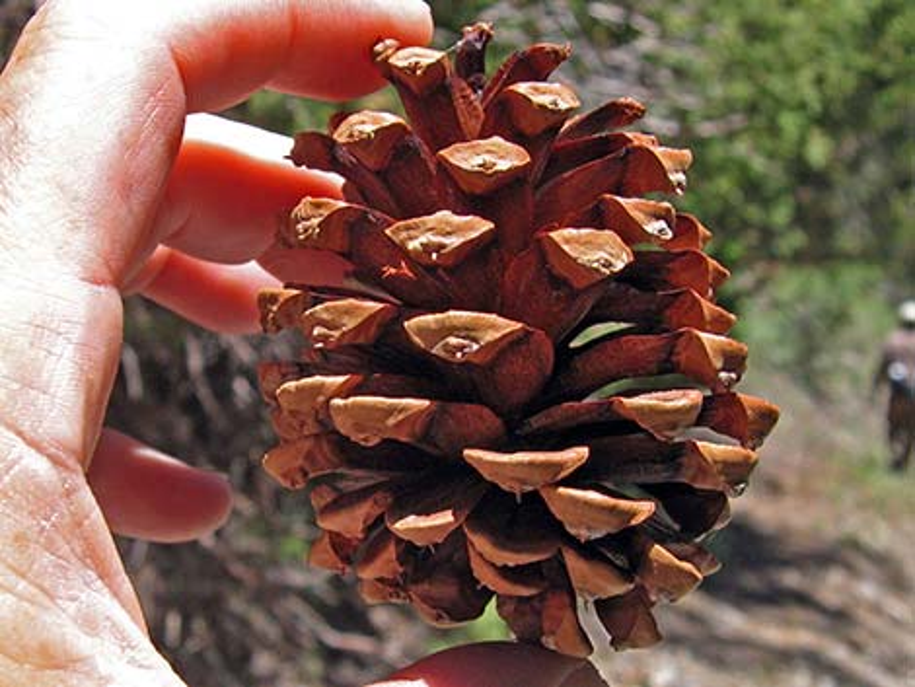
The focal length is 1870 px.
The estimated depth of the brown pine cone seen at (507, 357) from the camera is 297 millimeters.
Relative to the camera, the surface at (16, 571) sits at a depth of 282 millimeters.
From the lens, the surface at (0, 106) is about 304 millimeters away.
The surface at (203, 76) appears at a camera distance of 330 millimeters.
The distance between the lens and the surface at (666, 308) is 305 millimeters.
